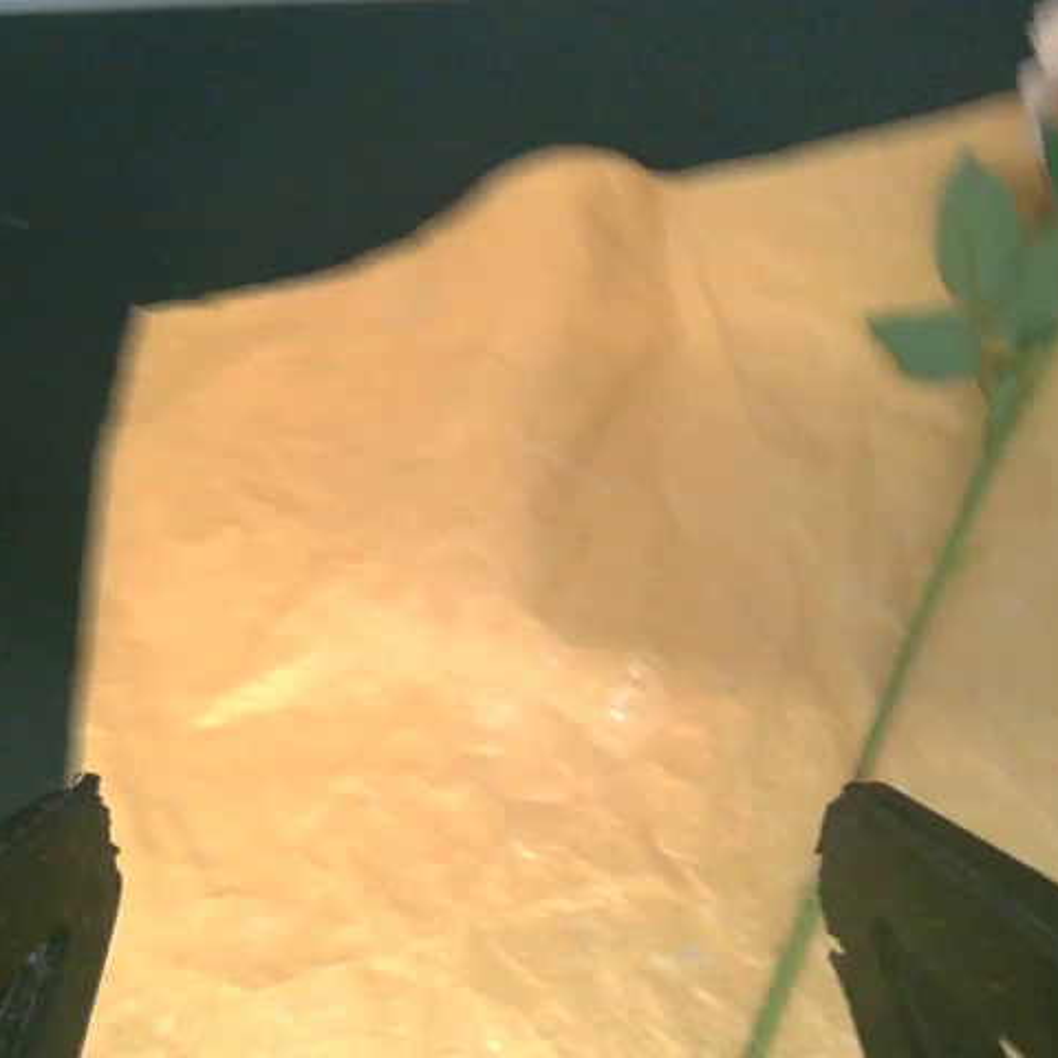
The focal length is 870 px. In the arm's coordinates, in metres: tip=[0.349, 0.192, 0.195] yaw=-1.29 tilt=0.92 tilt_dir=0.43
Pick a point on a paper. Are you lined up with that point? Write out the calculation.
Paper: pixel (519, 534)
Spot straight below the gripper: (587, 909)
Error right in the picture ≈ -0.014 m
Error up in the picture ≈ 0.120 m
Picture right, in the arm's axes = (cos(yaw), sin(yaw)) = (cos(-1.29), sin(-1.29)) = (0.277, -0.961)
Picture up, in the arm's axes = (-sin(yaw), cos(yaw)) = (0.961, 0.277)
Move = error right × picture right + error up × picture up = -0.014 × (0.277, -0.961) + 0.120 × (0.961, 0.277) = (0.111, 0.047) m
Goal = tip + move = (0.349, 0.192) + (0.111, 0.047) = (0.460, 0.239) m
Distance to move = √(0.111² + 0.047²) = 0.121 m
Lined up (within 0.02 m)? 0.121 ≥ 0.02, so no
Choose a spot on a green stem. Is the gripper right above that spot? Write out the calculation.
Green stem: pixel (1008, 413)
Spot straight below the gripper: (587, 909)
Error right in the picture ≈ 0.157 m
Error up in the picture ≈ 0.156 m
Picture right, in the arm's axes = (cos(yaw), sin(yaw)) = (cos(-1.29), sin(-1.29)) = (0.277, -0.961)
Picture up, in the arm's axes = (-sin(yaw), cos(yaw)) = (0.961, 0.277)
Move = error right × picture right + error up × picture up = 0.157 × (0.277, -0.961) + 0.156 × (0.961, 0.277) = (0.193, -0.108) m
Goal = tip + move = (0.349, 0.192) + (0.193, -0.108) = (0.542, 0.084) m
Distance to move = √(0.193² + (-0.108)²) = 0.221 m
Lined up (within 0.02 m)? 0.221 ≥ 0.02, so no
